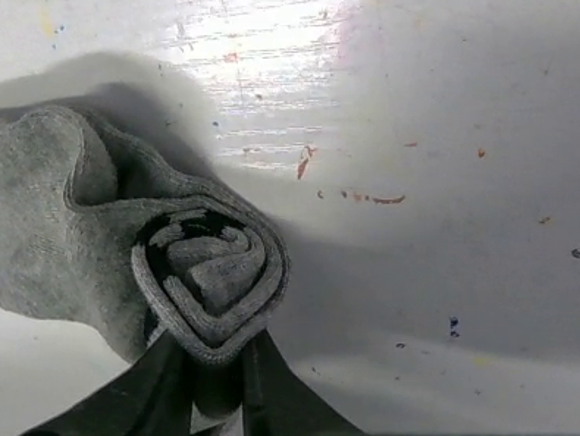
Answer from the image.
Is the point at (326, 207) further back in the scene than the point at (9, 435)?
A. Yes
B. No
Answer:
B
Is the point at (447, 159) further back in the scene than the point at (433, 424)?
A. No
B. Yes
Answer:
A
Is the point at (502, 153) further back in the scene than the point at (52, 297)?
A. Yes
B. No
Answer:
B
